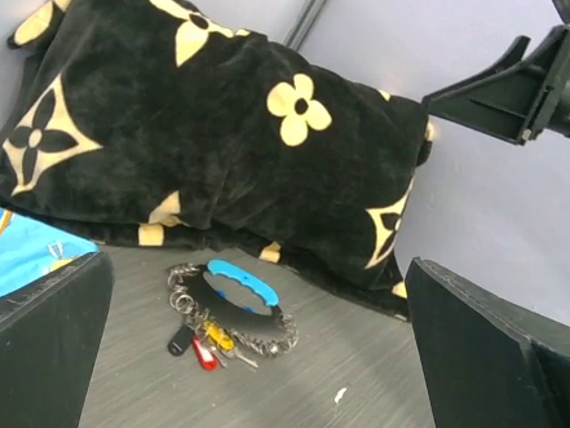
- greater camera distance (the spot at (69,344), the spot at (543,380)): the spot at (69,344)
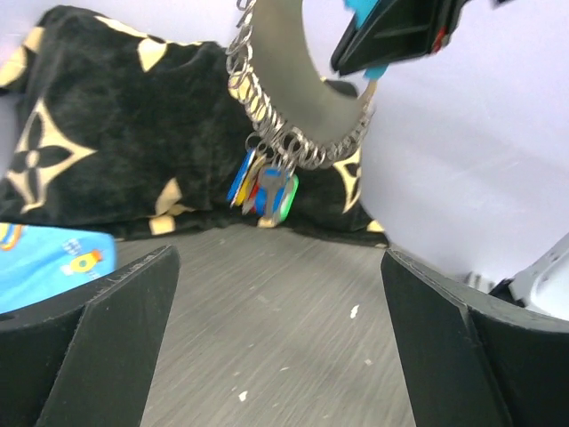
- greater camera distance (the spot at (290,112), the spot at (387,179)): the spot at (387,179)
